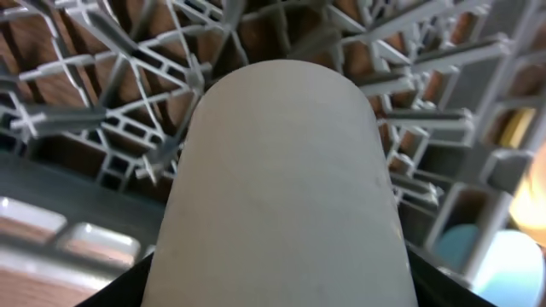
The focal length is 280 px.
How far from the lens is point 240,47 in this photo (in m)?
0.208

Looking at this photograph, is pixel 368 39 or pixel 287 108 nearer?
pixel 287 108

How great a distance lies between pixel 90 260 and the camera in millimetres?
128

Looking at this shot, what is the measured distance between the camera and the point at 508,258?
0.955ft

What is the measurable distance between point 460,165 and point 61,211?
27.9 centimetres

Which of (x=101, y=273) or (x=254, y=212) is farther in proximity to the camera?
(x=101, y=273)

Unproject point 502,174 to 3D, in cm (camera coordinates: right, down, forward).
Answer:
(16.3, 1.5, 19.6)

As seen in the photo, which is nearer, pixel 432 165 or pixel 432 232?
pixel 432 232

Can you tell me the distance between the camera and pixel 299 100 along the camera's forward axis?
80 millimetres

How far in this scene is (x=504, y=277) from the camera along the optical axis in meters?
0.298

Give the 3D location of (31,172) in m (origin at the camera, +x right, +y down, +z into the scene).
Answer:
(-0.153, 0.012, 0.172)

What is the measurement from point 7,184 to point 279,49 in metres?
0.196

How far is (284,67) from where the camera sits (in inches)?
3.44

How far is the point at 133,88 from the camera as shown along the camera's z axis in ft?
0.658

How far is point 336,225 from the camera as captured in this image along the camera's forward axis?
2.48 inches

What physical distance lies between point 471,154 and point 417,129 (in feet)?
0.163

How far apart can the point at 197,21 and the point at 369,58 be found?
0.148m

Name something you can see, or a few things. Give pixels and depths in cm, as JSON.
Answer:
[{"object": "small white cup", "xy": [281, 171], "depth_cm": 6.7}]
